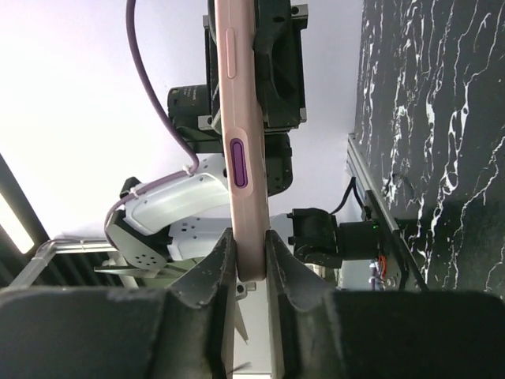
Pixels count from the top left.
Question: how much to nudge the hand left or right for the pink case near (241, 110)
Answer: 4 millimetres to the left.

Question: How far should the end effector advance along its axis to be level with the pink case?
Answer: 19 millimetres.

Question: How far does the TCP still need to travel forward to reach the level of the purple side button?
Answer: 11 millimetres.

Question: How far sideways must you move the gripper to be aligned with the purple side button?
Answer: 5 millimetres to the left.

